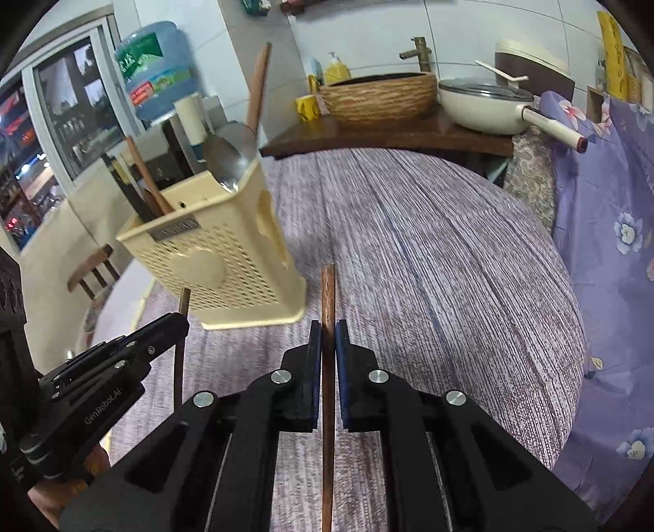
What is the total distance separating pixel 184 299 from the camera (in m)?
0.157

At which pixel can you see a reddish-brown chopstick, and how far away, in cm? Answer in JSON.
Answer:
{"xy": [328, 295], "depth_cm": 12.9}

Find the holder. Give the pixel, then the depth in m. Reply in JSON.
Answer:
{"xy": [217, 262], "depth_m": 0.186}

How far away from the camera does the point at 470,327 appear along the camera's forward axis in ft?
0.645

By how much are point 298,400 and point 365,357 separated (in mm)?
31

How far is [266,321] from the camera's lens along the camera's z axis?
0.252m

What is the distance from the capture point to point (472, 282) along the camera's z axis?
0.745 feet

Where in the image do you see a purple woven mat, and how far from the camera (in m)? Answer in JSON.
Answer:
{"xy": [429, 266], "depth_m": 0.257}

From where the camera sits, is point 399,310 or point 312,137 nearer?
point 399,310

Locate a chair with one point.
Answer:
(92, 266)

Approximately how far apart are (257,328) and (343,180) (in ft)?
0.995

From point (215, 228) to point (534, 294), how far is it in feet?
0.980

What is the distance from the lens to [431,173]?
15.44 inches

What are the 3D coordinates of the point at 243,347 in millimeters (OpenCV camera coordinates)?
(-88, 86, 241)

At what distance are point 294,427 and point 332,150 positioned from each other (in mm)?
586

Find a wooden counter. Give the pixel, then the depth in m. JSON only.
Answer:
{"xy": [388, 135], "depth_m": 0.571}

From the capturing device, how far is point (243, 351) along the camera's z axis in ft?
0.779

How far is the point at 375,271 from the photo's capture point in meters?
0.272

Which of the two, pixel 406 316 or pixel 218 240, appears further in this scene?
pixel 406 316

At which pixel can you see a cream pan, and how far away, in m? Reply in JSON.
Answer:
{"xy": [487, 107], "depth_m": 0.400}

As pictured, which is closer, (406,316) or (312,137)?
(406,316)

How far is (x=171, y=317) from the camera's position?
140mm

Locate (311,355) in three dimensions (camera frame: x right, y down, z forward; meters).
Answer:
(-0.006, 0.035, 0.092)
